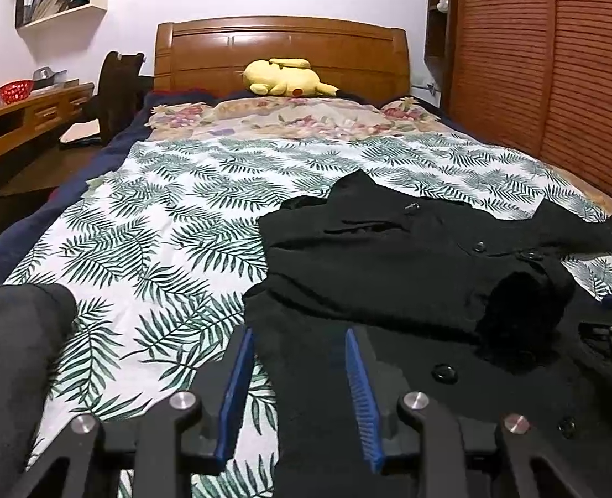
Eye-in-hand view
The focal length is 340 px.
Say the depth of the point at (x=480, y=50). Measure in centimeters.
Depth: 126.9 centimeters.
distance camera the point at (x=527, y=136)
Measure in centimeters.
Roughly 108.8 centimeters.
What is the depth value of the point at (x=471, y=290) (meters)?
0.390 meters or so.
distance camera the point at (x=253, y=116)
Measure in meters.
Estimated at 1.382 meters.
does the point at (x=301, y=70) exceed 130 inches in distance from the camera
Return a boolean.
false
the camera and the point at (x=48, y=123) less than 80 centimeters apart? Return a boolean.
false
